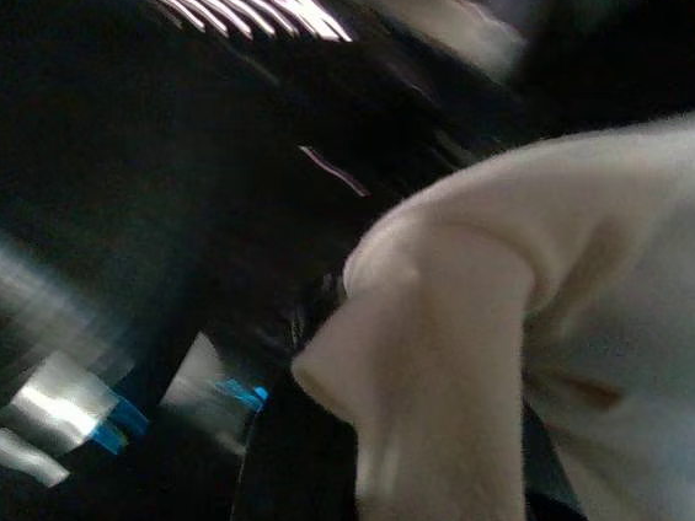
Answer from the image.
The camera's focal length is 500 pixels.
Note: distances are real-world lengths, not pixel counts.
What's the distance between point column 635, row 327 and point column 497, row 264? Approximately 0.031m
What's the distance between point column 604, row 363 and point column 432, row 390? Approximately 0.038m
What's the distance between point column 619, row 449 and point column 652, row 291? Approximately 0.029m
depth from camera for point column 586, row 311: Approximately 0.074m
